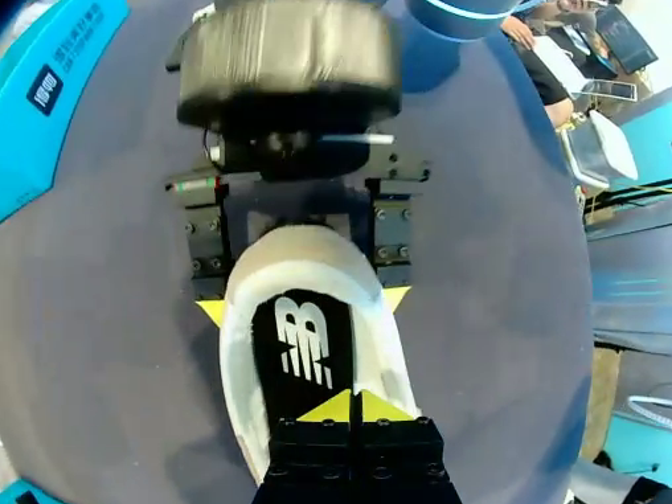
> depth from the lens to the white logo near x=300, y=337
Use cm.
15.6 centimetres
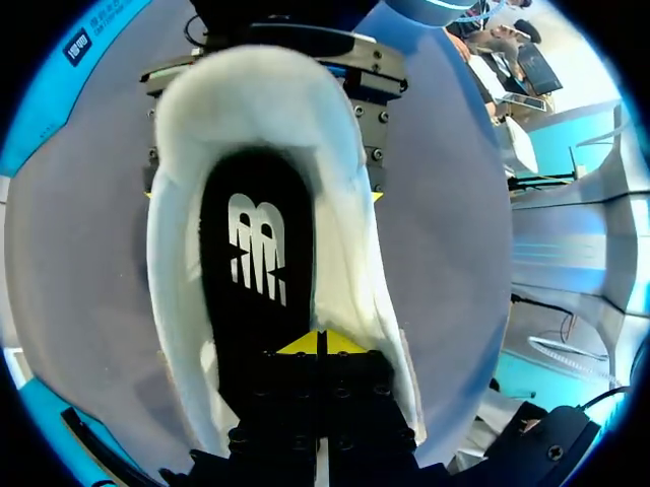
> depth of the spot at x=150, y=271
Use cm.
6.3 centimetres
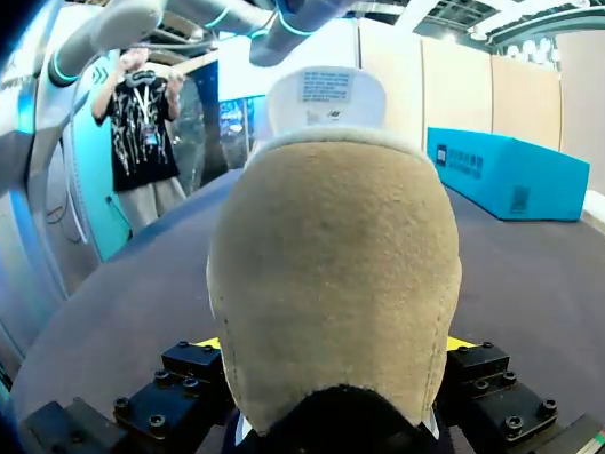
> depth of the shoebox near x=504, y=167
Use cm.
27.6 centimetres
